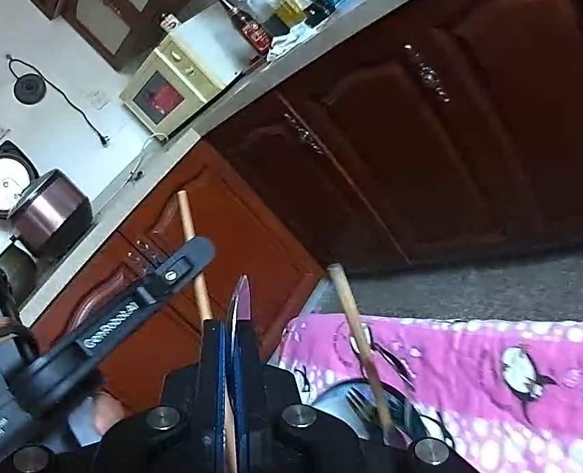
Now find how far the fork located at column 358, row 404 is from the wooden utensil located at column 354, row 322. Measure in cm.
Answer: 7
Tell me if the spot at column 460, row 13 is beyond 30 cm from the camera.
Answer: Yes.
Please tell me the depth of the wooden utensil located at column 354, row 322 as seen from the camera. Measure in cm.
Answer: 26
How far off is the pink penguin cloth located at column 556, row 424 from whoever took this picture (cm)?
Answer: 26
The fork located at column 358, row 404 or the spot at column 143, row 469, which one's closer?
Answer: spot at column 143, row 469
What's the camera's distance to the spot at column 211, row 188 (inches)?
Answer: 53
